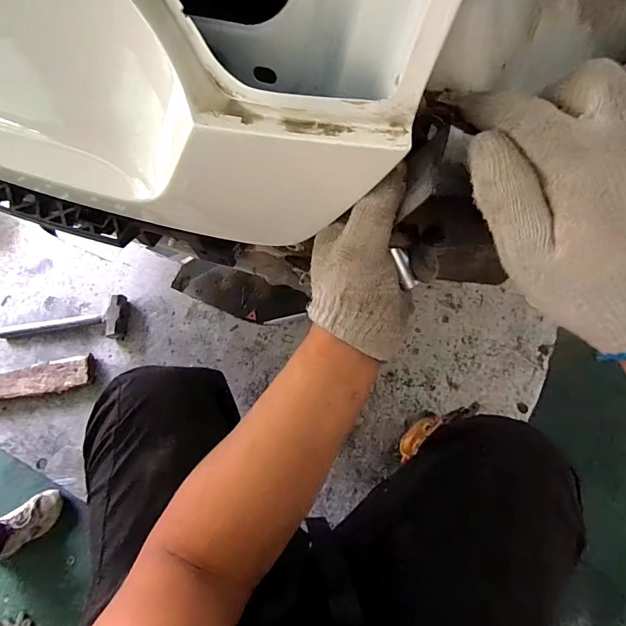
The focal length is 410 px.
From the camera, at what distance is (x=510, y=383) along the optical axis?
3.095 ft

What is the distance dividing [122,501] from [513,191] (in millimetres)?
439

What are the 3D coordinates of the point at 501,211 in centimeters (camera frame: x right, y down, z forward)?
(9.3, -5.1, 20.3)

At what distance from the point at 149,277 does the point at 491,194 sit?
3.269 ft

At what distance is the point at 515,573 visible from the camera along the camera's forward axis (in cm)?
49.7

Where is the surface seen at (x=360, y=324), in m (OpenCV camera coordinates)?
(0.031, 0.006, 0.279)

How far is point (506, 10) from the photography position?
22.9 centimetres

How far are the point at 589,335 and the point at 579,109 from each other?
0.363 feet

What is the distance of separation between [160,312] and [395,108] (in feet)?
3.043

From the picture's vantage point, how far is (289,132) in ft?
0.721

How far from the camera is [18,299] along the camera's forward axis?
1.037 meters

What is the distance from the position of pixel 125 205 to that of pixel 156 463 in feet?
0.880

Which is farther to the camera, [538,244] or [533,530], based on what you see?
[533,530]

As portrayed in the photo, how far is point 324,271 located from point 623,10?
27.4 cm

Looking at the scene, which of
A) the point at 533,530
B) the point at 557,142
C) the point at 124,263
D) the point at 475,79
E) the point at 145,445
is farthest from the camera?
the point at 124,263

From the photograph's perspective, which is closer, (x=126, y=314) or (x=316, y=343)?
(x=316, y=343)

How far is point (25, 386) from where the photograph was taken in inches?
37.04

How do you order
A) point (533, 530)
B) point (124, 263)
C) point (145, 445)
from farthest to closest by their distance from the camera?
point (124, 263), point (533, 530), point (145, 445)

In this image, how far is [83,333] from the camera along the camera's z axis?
993 millimetres

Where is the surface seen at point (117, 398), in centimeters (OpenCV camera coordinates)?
(-21.5, 9.2, 44.4)

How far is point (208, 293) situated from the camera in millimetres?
1577

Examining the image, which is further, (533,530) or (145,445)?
(533,530)

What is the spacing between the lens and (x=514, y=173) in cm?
19.6
